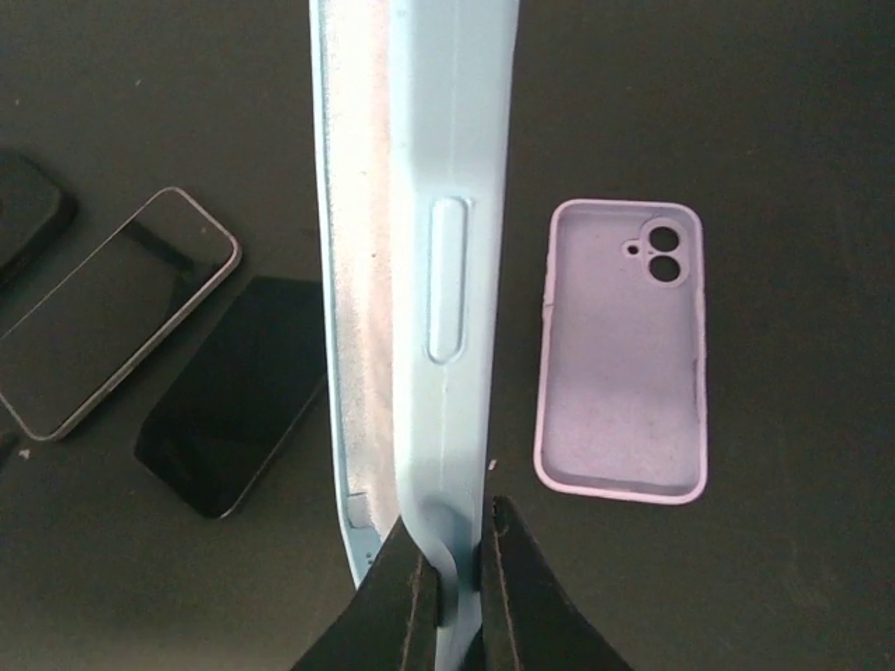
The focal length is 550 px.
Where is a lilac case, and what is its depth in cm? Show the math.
Location: (623, 432)
Edge pixels: (543, 348), (705, 355)
Span in the image = √((705 − 543)² + (355 − 348)²) = 162 px
True span ≈ 7.7 cm
Distance from the camera = focal length × true span ÷ span in the image = 550 × 7.7 ÷ 162 = 26.1 cm
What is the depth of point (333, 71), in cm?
10.3
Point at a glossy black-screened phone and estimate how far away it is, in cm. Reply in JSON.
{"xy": [238, 401], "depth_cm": 27.9}
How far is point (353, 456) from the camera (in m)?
0.141
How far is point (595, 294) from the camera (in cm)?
28.1
